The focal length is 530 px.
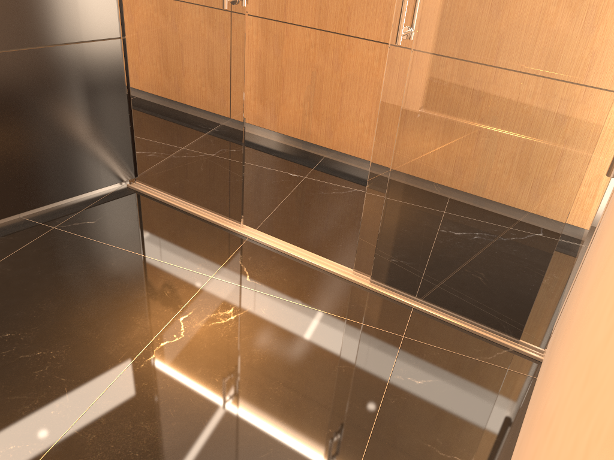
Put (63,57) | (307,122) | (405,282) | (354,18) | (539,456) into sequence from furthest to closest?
(307,122) > (354,18) > (63,57) > (405,282) > (539,456)

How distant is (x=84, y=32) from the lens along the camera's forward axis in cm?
283

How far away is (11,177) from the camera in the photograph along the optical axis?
2.86 metres

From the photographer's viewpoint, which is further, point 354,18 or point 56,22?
point 354,18

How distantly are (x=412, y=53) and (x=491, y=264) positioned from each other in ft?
3.16

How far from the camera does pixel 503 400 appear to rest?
7.13ft

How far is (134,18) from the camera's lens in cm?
288

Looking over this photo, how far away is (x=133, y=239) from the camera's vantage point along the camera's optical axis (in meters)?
2.95

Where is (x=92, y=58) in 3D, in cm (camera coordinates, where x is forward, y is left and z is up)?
(292, 118, 94)

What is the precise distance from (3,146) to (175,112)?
90 centimetres

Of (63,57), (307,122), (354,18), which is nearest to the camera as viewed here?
(63,57)

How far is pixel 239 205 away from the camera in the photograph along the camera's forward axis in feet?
9.99

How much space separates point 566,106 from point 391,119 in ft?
2.31

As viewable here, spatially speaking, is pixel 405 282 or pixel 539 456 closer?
pixel 539 456

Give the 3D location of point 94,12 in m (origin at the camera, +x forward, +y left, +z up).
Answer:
(2.83, 1.13, 1.16)

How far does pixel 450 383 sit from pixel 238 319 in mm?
972

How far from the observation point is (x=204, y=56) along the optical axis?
2732 mm

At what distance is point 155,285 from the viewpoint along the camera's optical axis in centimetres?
262

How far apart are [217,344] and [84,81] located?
169 cm

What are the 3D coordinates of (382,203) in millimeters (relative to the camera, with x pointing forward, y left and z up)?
(2530, -361, 127)

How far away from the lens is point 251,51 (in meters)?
4.03

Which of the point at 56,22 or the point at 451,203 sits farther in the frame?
the point at 56,22

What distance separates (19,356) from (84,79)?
5.12 feet
